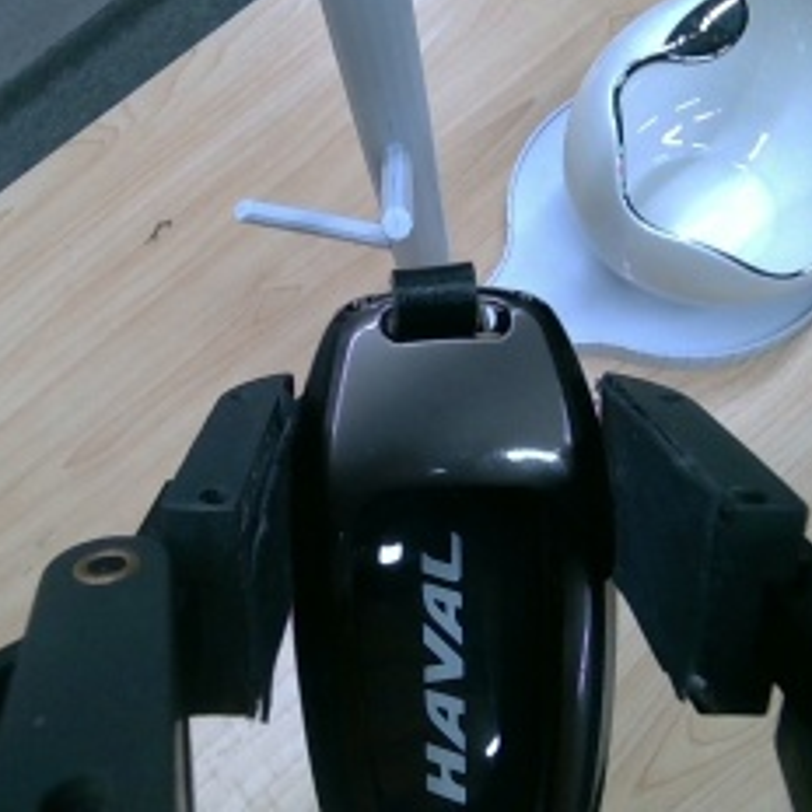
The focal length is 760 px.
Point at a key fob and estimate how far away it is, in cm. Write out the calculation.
Pixel: (449, 470)
Edges: (296, 546), (611, 537)
Size in the image = √((611 − 296)² + (546 − 537)²) = 315 px
Real size ≈ 3.9 cm
Distance = focal length × real size ÷ size in the image = 760 × 3.9 ÷ 315 = 9.4 cm
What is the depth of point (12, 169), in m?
1.272
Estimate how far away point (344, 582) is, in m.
0.092
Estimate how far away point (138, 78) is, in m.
1.297
